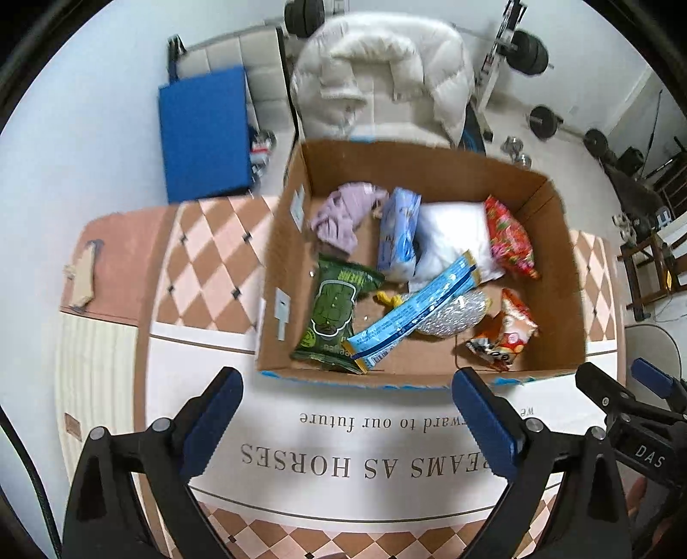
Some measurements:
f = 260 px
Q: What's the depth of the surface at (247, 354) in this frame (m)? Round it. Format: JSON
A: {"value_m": 0.31}
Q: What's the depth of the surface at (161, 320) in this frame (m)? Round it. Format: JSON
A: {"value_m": 0.32}
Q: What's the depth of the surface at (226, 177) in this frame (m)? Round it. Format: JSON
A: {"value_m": 0.66}
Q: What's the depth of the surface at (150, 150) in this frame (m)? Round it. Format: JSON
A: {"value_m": 0.55}
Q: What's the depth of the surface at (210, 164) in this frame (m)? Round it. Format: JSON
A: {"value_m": 0.64}
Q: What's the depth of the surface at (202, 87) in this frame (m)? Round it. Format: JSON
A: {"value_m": 0.52}
